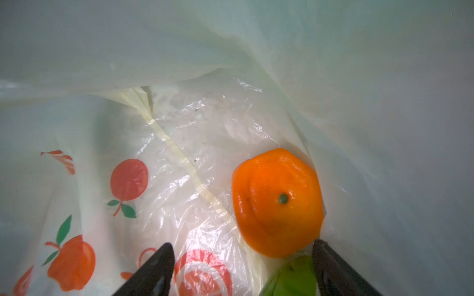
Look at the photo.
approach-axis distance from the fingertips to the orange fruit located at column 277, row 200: 4.0 cm
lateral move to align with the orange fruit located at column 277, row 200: 3.0 cm to the right
